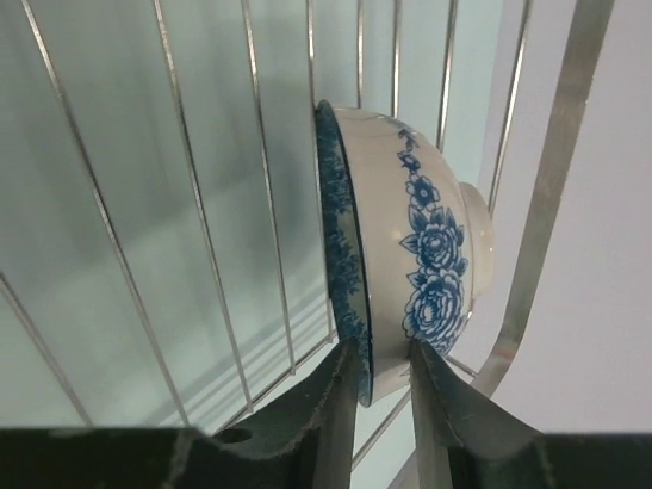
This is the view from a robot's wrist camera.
Query: Is the gripper currently to the right of the rack at pixel (541, 240), so that it must move left?
[A] No
[B] Yes
Result: A
Query: I need the approach-axis distance from the fingertips to the rack at pixel (541, 240).
[A] 4.5 cm
[B] 8.8 cm
Result: B
